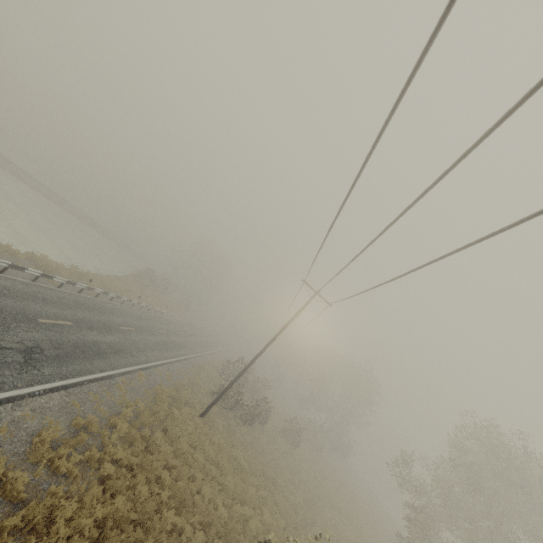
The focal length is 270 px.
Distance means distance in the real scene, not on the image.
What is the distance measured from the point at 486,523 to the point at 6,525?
23.1 metres

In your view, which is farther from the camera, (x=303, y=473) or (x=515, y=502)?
(x=303, y=473)

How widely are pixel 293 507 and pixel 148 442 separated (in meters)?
11.4

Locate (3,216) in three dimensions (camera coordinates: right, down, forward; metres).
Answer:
(-22.80, -4.66, 23.12)

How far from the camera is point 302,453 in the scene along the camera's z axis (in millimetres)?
30312

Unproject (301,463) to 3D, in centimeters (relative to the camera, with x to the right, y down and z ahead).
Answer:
(310, 1981, 2798)

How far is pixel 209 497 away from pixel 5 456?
802cm

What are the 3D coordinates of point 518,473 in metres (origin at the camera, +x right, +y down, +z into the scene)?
(15.43, 12.57, 16.94)

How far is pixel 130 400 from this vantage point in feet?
44.8

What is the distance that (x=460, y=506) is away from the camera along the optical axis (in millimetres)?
17703

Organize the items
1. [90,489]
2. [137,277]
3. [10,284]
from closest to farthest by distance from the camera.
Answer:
[90,489], [10,284], [137,277]

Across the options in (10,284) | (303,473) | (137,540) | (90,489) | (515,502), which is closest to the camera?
(137,540)

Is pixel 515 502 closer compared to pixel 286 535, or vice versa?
pixel 286 535

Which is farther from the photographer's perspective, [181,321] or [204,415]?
[181,321]

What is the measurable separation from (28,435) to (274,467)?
58.0ft
